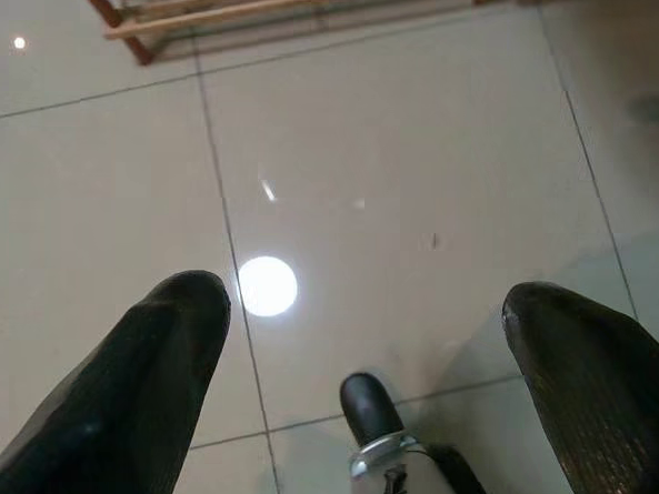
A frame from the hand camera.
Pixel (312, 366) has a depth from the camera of 64.0 cm.
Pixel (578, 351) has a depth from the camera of 7.5 cm.
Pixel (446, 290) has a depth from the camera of 64.5 cm.
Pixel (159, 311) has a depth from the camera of 7.5 cm.
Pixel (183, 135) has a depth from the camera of 69.3 cm.
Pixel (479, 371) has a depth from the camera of 62.9 cm.
